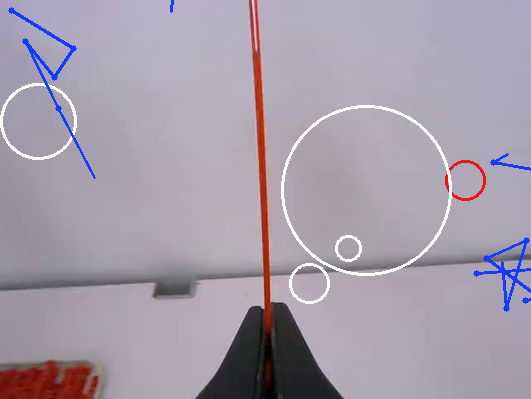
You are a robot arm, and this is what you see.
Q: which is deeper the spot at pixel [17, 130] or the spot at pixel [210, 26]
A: The farther one is the spot at pixel [17, 130].
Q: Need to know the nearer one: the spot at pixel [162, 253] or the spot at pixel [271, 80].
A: The spot at pixel [271, 80], it seems.
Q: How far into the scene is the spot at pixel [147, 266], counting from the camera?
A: Roughly 52.0 cm from the viewpoint.
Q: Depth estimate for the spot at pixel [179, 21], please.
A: It's roughly 30.4 cm from the lens.
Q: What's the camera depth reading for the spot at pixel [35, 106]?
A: Roughly 34.8 cm from the viewpoint.
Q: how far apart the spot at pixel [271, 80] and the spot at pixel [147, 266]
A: Just about 35.0 cm.
